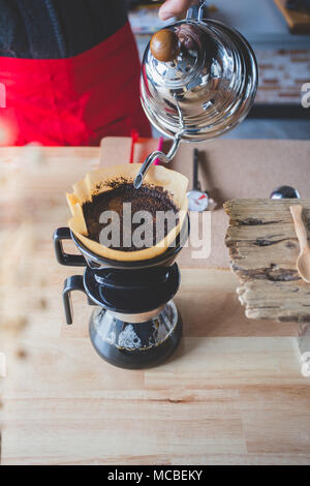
Operator: From the camera, how far is the paper coffee filter at pixel 104,185?
Robot: 0.723 m.
Operator: Guess how far the carafe handle at pixel 67,295 is from the lens.
Robot: 0.719 m.
Operator: Measured from the camera, is the spot at pixel 175,85 farther than the spot at pixel 6,245? (Y/N)
Robot: N.
Operator: Quick one: depth of the spot at pixel 152,376?
Robot: 0.747 m.
Operator: i need the depth for the spot at pixel 26,256
Robot: 0.867 m.
Operator: Next, the distance between the paper coffee filter at pixel 104,185 and the spot at pixel 26,256.
Robot: 0.206 m.
